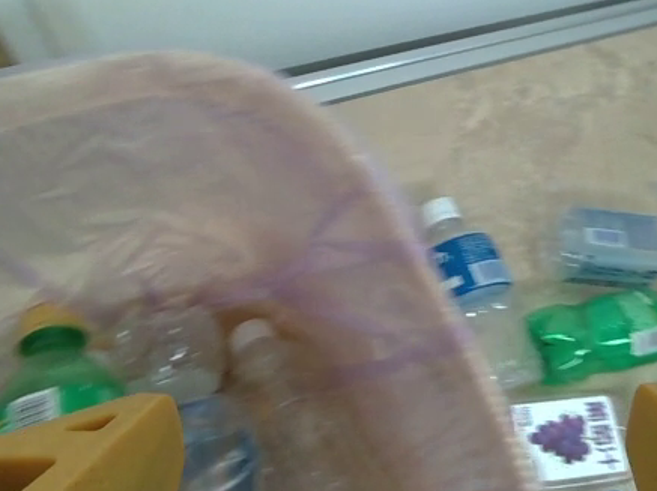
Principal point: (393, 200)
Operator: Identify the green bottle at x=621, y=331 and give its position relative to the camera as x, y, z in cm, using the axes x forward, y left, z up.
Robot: [44.1, -17.2, -9.9]
